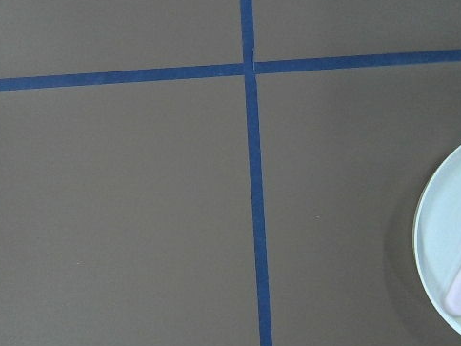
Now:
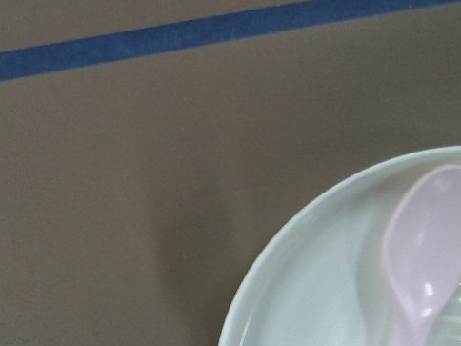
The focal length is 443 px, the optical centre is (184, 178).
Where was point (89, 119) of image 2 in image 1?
[375, 89]
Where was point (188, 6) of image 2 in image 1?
[426, 44]
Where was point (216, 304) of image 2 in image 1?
[419, 179]
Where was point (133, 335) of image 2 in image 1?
[380, 186]
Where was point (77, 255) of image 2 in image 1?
[361, 147]
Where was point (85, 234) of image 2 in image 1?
[366, 138]
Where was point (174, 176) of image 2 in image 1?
[409, 119]
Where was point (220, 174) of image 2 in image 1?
[429, 121]
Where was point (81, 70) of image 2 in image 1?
[375, 67]
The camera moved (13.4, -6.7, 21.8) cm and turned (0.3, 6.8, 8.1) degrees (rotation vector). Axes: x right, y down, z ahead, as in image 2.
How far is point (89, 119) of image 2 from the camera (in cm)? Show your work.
In image 1: (375, 89)
Lens distortion: small
Corrected for the turn = (375, 89) rotated by (-0.3, -6.8, -8.1) degrees = (302, 74)
Shift in x = 302 - 89 = 213 px
Pixels from centre = 302 - 184 = 118 px
Depth = (focal length * move right - pixels from centre * move ahead) / shift = (443 * 13.4 - 118 * 21.8) / 213 = (5936.2 - 2572.4) / 213 = 3363.8 / 213 = 15.8 cm
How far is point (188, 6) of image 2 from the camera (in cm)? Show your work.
In image 1: (426, 44)
Lens distortion: small
Corrected for the turn = (426, 44) rotated by (-0.3, -6.8, -8.1) degrees = (342, 26)
Shift in x = 342 - 188 = 154 px
Pixels from centre = 342 - 184 = 158 px
Depth = (focal length * move right - pixels from centre * move ahead) / shift = (443 * 13.4 - 158 * 21.8) / 154 = (5936.2 - 3444.4) / 154 = 2491.8 / 154 = 16.2 cm
